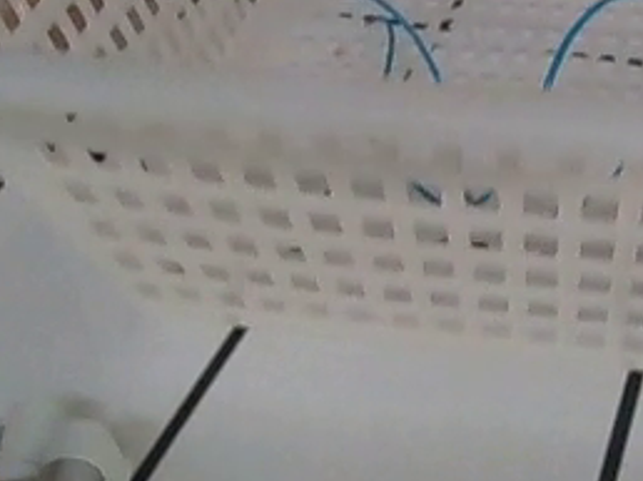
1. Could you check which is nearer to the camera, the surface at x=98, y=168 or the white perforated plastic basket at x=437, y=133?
the white perforated plastic basket at x=437, y=133
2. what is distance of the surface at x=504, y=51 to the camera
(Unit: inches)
approx. 13.0 in
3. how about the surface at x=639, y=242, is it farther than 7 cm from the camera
yes
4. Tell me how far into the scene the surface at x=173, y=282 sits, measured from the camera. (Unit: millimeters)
approx. 243 mm
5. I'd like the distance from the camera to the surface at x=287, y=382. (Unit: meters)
approx. 0.246 m
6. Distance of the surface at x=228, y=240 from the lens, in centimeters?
approx. 21.5 cm
